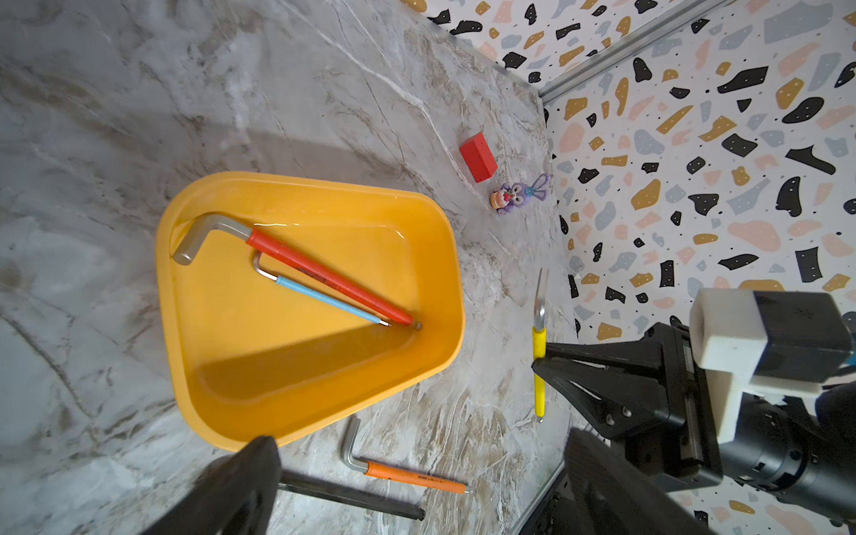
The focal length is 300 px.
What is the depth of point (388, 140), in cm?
35.4
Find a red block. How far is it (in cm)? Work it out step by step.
Pixel: (478, 156)
Edge pixels: (469, 138), (488, 178)
Size in pixels = sqrt((488 - 469)**2 + (178 - 138)**2) = 44 px
True size ~ 6.1 cm
Depth = focal length * true size / size in pixels = 300 * 6.1 / 44 = 41.6 cm
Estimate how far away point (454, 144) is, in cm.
43.7
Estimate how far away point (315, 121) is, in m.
0.293
